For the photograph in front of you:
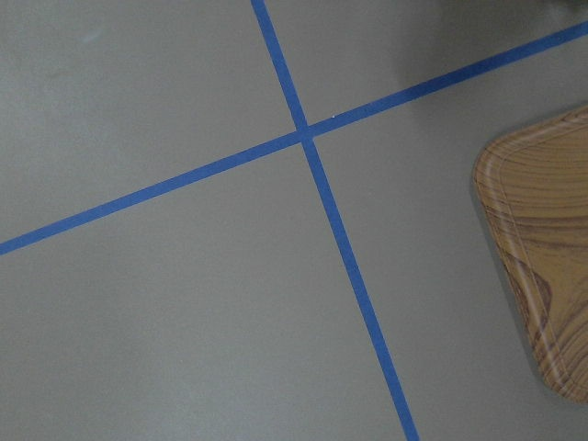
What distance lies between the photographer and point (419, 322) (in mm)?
344

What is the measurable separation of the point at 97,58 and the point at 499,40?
32.2 centimetres

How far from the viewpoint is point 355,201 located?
13.51 inches

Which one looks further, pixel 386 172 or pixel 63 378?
pixel 63 378

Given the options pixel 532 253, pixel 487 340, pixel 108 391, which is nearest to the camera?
pixel 532 253

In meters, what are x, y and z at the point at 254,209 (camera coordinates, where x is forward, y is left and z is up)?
(0.350, 0.033, 0.010)

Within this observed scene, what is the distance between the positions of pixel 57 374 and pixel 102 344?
0.166 feet

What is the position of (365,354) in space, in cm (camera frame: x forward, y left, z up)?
(34.8, -5.8, -10.8)

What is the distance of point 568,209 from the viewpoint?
0.314 metres

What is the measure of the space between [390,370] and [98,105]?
0.326 m

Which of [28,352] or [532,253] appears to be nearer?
[532,253]

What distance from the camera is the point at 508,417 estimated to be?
13.45 inches

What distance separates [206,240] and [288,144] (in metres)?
0.104

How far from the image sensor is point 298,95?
34.2 cm

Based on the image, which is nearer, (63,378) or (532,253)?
(532,253)

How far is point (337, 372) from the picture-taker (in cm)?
35.1

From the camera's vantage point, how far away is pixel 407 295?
1.126 ft

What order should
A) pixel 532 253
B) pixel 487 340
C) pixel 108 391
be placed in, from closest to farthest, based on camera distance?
pixel 532 253 < pixel 487 340 < pixel 108 391

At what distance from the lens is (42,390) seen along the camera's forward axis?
0.374m

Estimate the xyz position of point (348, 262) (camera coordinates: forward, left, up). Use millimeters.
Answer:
(346, -44, -32)

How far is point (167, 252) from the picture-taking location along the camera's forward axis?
35.9 cm

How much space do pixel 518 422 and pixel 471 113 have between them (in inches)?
9.80

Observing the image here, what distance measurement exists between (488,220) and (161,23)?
305 millimetres
